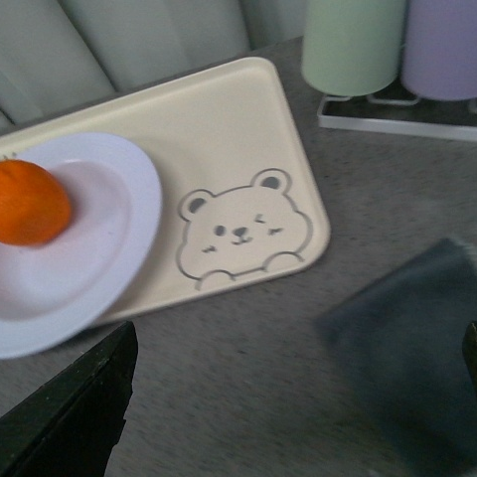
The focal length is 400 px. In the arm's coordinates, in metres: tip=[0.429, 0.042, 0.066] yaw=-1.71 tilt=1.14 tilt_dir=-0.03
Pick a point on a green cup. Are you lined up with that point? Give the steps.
Green cup: at (352, 45)
Spot straight below the gripper: (337, 439)
Offset right in the picture ≈ 0.043 m
Offset up in the picture ≈ 0.242 m
Picture right, in the arm's axes = (cos(yaw), sin(yaw)) = (cos(-1.71), sin(-1.71)) = (-0.139, -0.990)
Picture up, in the arm's axes = (-sin(yaw), cos(yaw)) = (0.990, -0.139)
Move = offset right × picture right + offset up × picture up = 0.043 × (-0.139, -0.990) + 0.242 × (0.990, -0.139) = (0.234, -0.076) m
Goal = tip + move = (0.429, 0.042) + (0.234, -0.076) = (0.663, -0.034) m
Length of the move = √(0.234² + (-0.076)²) = 0.246 m
Lined up (within 0.02 m)? 0.246 ≥ 0.02, so no
